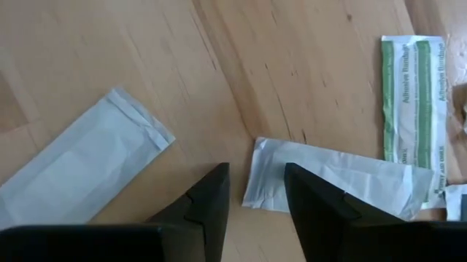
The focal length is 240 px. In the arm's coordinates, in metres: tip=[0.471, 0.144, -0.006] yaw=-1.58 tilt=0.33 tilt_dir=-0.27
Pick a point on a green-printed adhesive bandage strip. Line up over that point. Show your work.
Green-printed adhesive bandage strip: pixel (415, 98)
Where the gripper would land: (260, 171)
Error right in the image ≈ 0.073 m
Error up in the image ≈ 0.034 m
Image right, in the arm's axes = (cos(yaw), sin(yaw)) = (cos(-1.58), sin(-1.58)) = (-0.009, -1.000)
Image up, in the arm's axes = (-sin(yaw), cos(yaw)) = (1.000, -0.009)
Move = error right · image right + error up · image up = 0.073 · (-0.009, -1.000) + 0.034 · (1.000, -0.009) = (0.033, -0.073) m
New position = tip + move = (0.471, 0.144) + (0.033, -0.073) = (0.504, 0.071) m
Length of the move = √(0.033² + (-0.073)²) = 0.080 m
Lined up before moving (within 0.02 m)? 0.080 ≥ 0.02, so no
